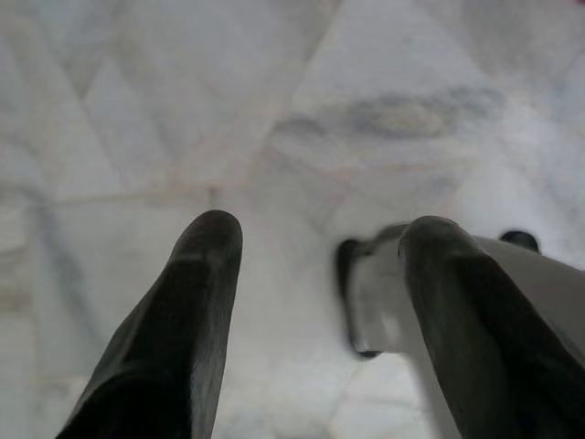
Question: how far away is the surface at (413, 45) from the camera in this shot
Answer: Somewhere near 62.8 cm.

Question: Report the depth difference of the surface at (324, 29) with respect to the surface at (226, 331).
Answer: by 55.7 cm

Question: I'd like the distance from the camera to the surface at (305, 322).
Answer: The camera is 63.6 cm from the surface at (305, 322).

